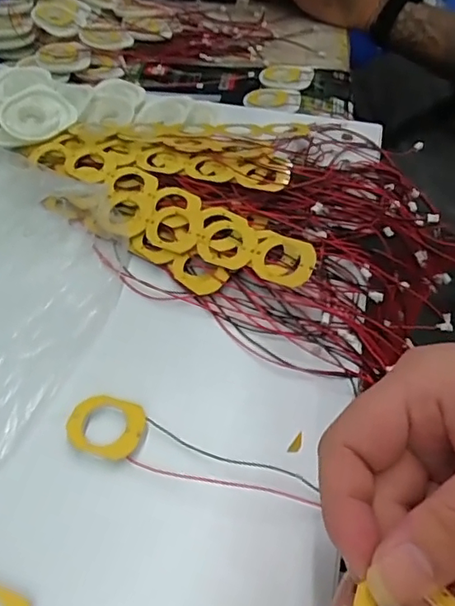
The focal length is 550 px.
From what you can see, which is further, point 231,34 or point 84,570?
point 231,34

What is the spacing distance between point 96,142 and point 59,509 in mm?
286

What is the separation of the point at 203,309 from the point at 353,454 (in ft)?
0.530

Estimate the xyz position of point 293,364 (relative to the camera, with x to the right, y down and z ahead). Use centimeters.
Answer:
(3.8, 3.5, 31.9)

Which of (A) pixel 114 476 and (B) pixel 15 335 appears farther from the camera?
(B) pixel 15 335

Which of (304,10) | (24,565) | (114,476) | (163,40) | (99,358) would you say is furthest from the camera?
(304,10)

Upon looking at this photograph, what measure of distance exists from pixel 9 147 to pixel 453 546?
40.3 cm

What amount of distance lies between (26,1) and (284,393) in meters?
0.571

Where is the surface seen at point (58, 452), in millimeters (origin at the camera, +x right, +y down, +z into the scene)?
(-83, 73, 277)

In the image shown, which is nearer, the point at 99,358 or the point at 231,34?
the point at 99,358

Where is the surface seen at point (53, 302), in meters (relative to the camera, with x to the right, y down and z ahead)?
(-0.109, -0.001, 0.346)

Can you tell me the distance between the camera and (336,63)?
62.3 centimetres

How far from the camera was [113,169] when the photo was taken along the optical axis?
0.405m

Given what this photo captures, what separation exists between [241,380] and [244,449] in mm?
44

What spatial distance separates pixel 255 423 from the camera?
0.291 m

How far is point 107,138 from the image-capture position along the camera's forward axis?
436 mm

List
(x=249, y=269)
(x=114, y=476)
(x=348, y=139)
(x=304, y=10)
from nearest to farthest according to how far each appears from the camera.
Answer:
(x=114, y=476), (x=249, y=269), (x=348, y=139), (x=304, y=10)

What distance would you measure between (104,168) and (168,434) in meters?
0.216

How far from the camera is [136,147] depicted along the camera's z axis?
0.426 meters

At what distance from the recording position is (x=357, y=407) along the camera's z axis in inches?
8.24

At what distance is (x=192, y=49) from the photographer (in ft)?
2.116

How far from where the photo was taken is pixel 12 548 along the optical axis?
0.248m

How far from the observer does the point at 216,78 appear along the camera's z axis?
0.610 metres
